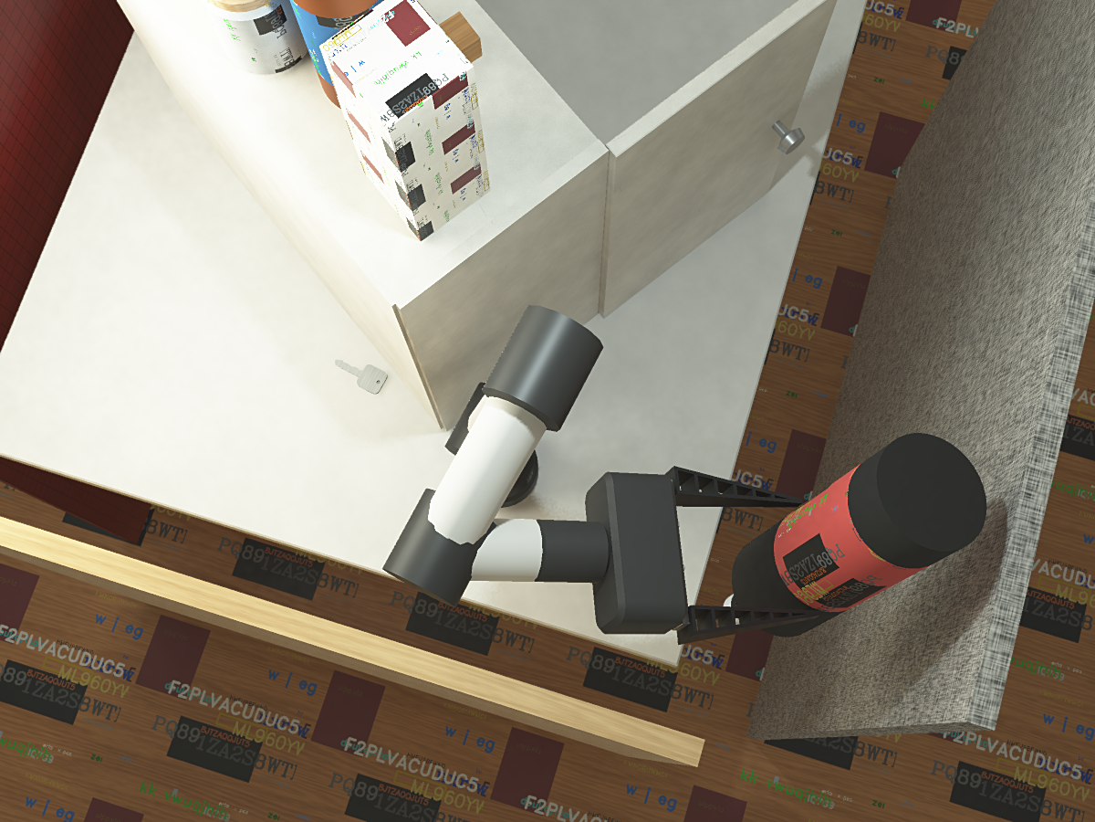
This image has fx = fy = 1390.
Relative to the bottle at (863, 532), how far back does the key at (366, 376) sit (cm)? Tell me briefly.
About 49.4 centimetres further away.
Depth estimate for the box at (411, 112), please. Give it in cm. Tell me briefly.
Looks like 87.6 centimetres.
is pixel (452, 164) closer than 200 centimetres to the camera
Yes.
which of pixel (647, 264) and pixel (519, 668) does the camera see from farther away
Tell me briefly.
Looks like pixel (519, 668).
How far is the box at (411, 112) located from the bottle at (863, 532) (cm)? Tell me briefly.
Roughly 42.6 centimetres in a straight line.
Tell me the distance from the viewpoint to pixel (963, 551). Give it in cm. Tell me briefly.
112.9 centimetres.
